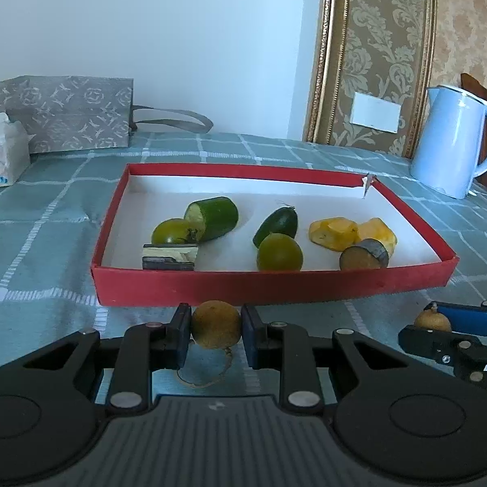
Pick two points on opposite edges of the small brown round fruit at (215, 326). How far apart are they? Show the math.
Real size ≈ 2.2 cm
Opposite edges: (215, 300), (215, 348)
Apparent size = 348 - 300 = 48 px
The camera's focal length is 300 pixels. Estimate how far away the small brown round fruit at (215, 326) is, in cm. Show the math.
Distance = focal length · real size / apparent size = 300 · 2.2 / 48 = 13.8 cm
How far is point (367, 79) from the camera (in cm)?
66.1
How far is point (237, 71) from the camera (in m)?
0.704
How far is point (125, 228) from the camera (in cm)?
27.0
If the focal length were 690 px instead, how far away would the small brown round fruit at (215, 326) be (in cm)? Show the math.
Distance = focal length · real size / apparent size = 690 · 2.2 / 48 = 31.6 cm
